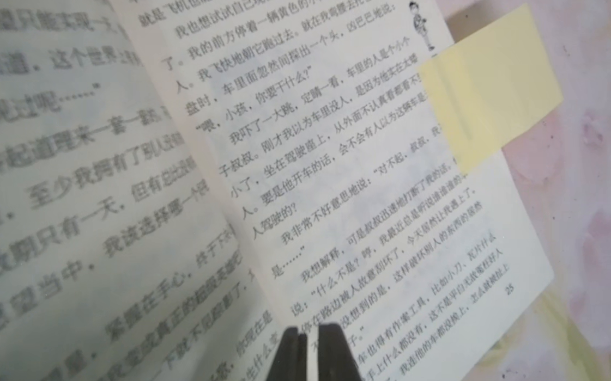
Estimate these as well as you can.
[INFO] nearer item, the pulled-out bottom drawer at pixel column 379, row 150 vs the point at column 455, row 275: Pulled-out bottom drawer not visible.
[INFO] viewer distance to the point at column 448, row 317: 162 millimeters.
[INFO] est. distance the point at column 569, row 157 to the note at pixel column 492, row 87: 85 millimeters.
